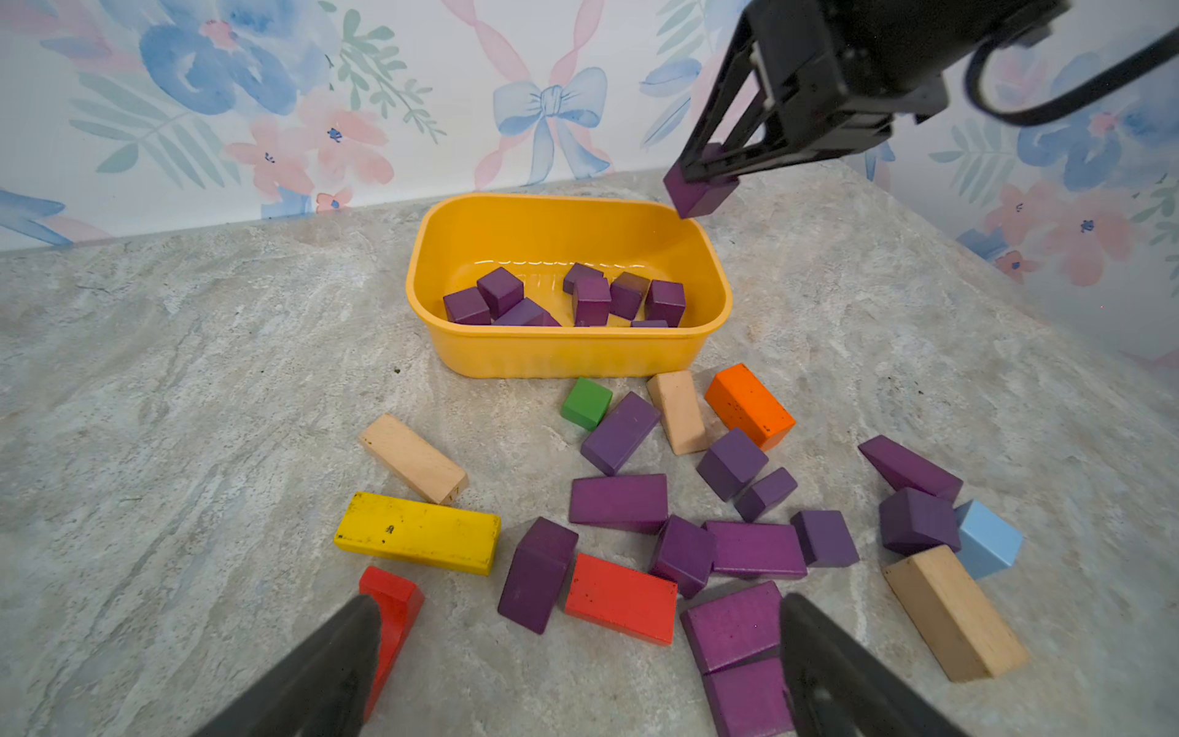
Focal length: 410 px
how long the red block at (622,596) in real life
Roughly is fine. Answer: The span of the red block at (622,596) along its longest direction is 6 cm.
